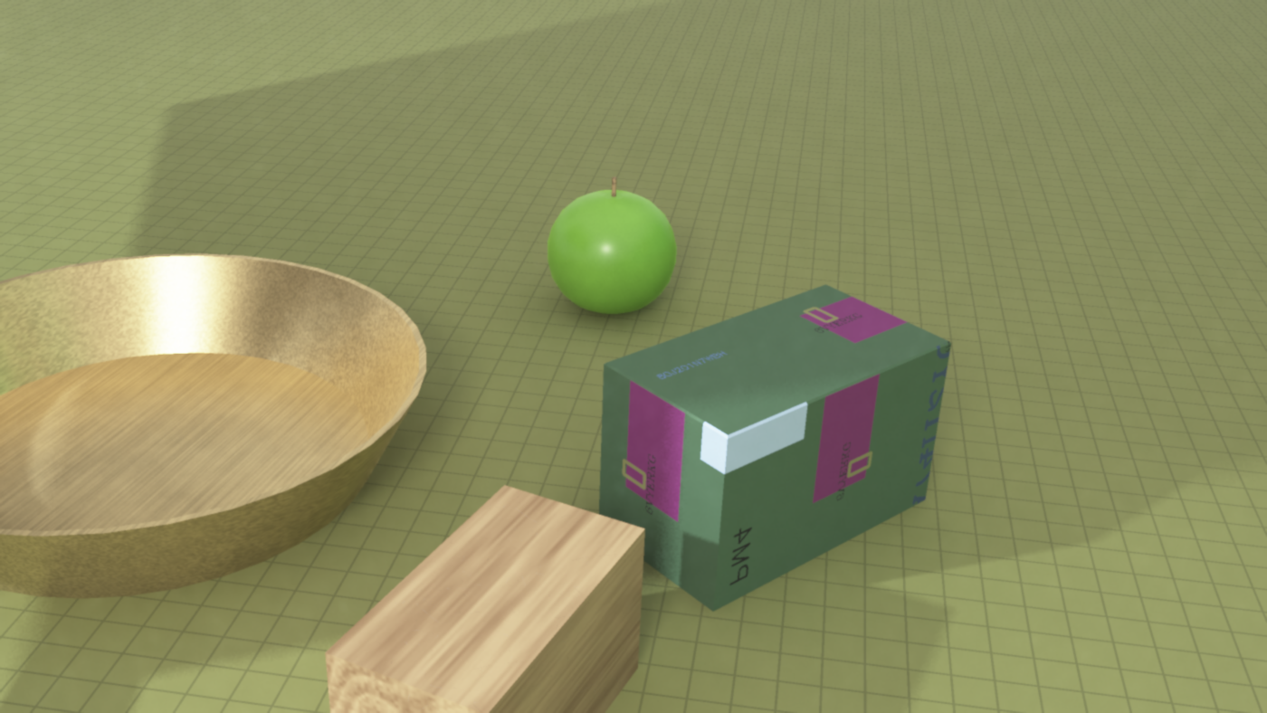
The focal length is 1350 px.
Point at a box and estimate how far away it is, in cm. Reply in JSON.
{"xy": [769, 438], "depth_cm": 48.6}
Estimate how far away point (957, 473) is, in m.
0.599
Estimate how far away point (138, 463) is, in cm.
57.4
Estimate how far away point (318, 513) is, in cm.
52.5
